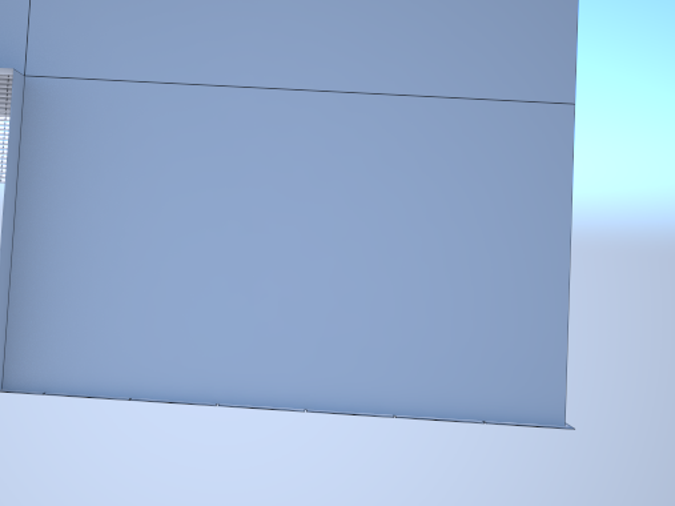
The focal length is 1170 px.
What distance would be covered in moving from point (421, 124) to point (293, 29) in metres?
1.12

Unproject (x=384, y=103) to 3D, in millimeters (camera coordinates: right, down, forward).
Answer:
(332, -1055, 8294)

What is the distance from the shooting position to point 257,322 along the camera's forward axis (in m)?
8.26

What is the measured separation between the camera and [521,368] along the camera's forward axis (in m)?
8.36

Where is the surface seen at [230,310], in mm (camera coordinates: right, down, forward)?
(-744, 405, 8254)

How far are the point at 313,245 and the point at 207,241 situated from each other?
747mm

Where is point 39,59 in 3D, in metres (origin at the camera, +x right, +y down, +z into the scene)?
(-2.12, -1.37, 8.16)

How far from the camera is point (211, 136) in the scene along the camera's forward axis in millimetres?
8232

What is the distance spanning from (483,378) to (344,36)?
2.57m

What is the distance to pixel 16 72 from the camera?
25.9ft

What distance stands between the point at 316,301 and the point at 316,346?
312 millimetres

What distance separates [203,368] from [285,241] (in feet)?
3.45

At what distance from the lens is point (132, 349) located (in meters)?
8.22

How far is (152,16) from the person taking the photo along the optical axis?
26.9ft

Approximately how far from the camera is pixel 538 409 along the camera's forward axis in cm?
837

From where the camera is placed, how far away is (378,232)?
830 centimetres

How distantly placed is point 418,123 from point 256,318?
178cm

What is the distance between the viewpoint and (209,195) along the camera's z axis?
823 cm
